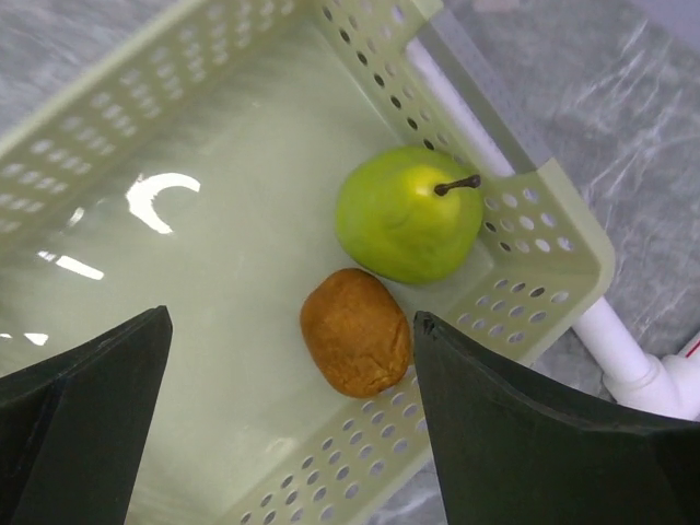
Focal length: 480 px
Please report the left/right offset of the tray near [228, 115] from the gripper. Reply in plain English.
For the tray: 38 millimeters to the left.

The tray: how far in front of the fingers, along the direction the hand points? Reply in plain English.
The tray is 149 millimeters ahead.

